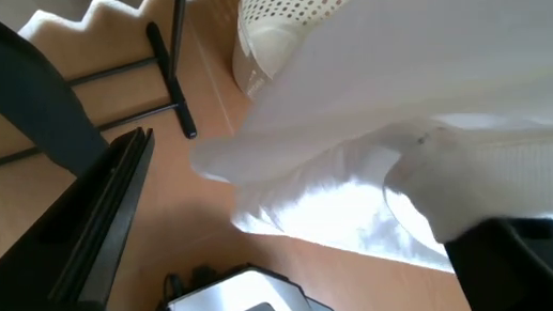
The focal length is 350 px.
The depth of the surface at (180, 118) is 115.6 cm.
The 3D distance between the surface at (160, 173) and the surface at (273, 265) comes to 49.0 cm.
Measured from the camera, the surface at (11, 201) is 97.5 cm away.
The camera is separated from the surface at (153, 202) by 110.0 cm.
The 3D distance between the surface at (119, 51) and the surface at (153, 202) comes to 51.6 cm.
